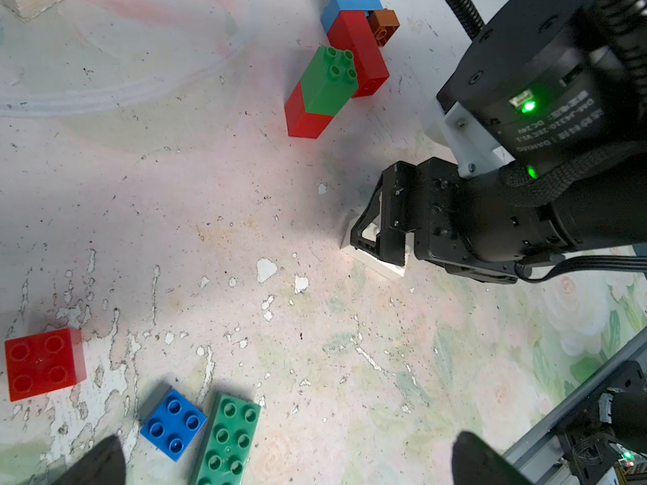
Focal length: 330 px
Looking at the green oblong brick at x=226, y=449 and the red square brick at x=44, y=363, the one further back is the green oblong brick.
The blue square brick at x=173, y=426 is approximately 1.3 inches in width.
The distance separating the red square brick at x=44, y=363 and the blue square brick at x=173, y=426 is roughly 3.4 inches.
